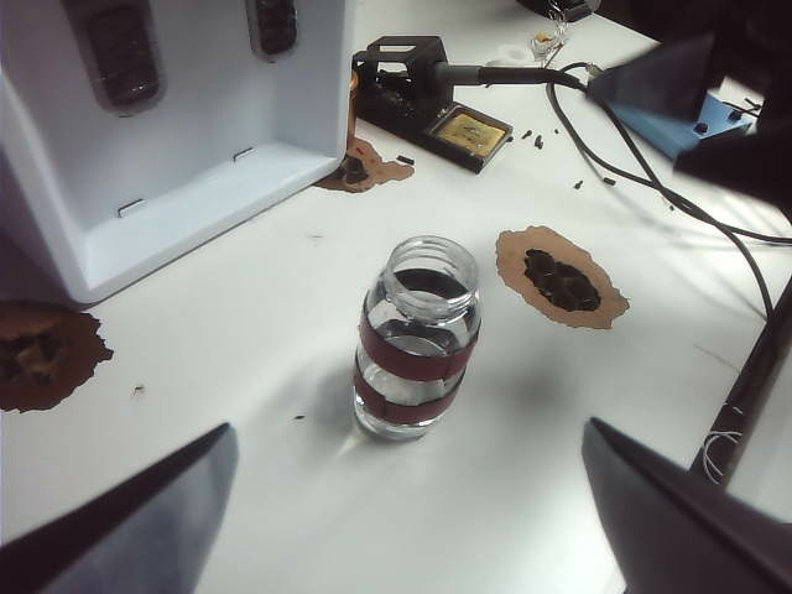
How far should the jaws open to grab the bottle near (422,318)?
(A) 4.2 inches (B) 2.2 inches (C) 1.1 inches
(B)
